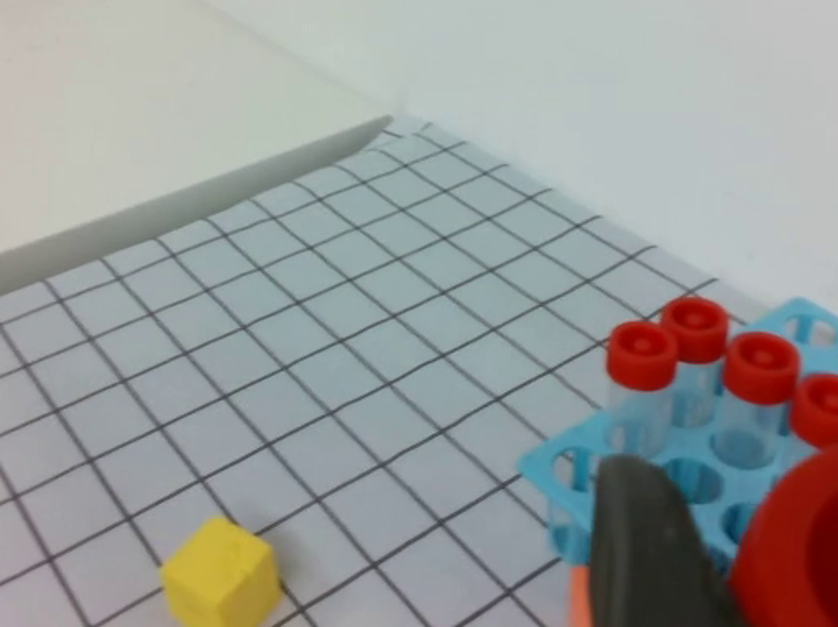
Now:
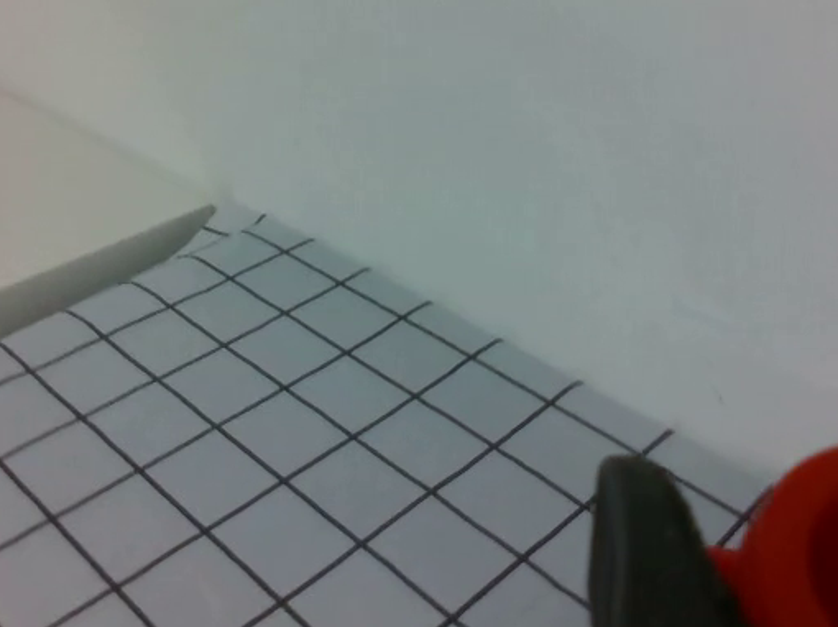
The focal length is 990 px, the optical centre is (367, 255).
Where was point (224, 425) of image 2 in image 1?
[403, 258]
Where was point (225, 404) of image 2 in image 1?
[404, 246]
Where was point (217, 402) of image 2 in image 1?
[398, 244]
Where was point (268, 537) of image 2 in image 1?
[433, 322]
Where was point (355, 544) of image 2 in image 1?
[489, 329]
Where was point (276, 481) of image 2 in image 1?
[438, 292]
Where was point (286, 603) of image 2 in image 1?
[444, 356]
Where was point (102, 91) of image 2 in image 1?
[310, 24]
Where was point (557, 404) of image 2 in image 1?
[636, 258]
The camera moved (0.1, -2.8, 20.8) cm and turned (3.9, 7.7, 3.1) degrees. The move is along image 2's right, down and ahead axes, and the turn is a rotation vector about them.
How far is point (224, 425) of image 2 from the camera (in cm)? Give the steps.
In image 1: (403, 258)
Lens distortion: small
Corrected for the turn = (403, 258) rotated by (-3.9, -7.7, -3.1) degrees = (272, 327)
Parallax in y = 327 - 425 = -98 px
Pixels from centre = 327 - 255 = 72 px
Depth = (focal length · move down - pixels from centre · move ahead) / parallax = (990 · (-2.8) - 72 · 20.8) / (-98) = (-2772 - 1497.6) / (-98) = -4269.6 / (-98) = 43.6 cm
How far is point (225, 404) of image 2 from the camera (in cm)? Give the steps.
In image 1: (404, 246)
Lens distortion: small
Corrected for the turn = (404, 246) rotated by (-3.9, -7.7, -3.1) degrees = (272, 315)
Parallax in y = 315 - 404 = -89 px
Pixels from centre = 315 - 255 = 60 px
Depth = (focal length · move down - pixels from centre · move ahead) / parallax = (990 · (-2.8) - 60 · 20.8) / (-89) = (-2772 - 1248) / (-89) = -4020 / (-89) = 45.2 cm
